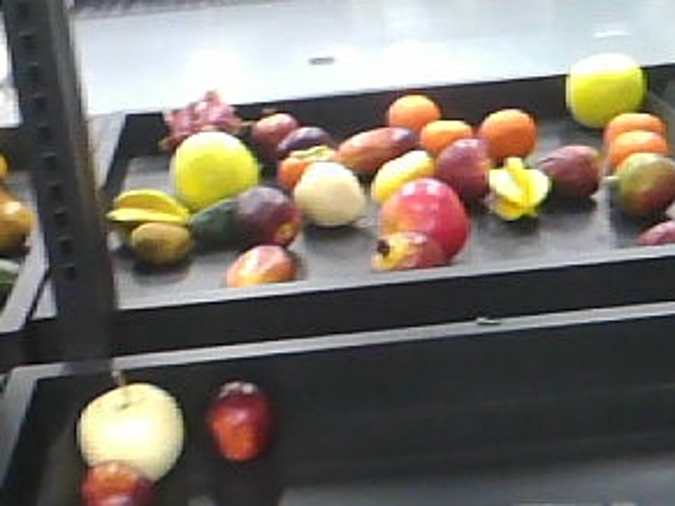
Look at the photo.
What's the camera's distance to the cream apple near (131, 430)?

Around 88.0 cm

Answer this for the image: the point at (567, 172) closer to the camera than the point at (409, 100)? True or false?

True

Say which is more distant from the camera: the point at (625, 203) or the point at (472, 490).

The point at (625, 203)

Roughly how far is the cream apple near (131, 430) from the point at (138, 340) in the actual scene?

Around 19.9 cm

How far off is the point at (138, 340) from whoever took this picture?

Around 106.9 cm

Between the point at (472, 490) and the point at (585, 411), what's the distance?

Around 15.3 cm

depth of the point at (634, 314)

Around 99.4 cm

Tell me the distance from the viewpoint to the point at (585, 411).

Around 97.6 cm

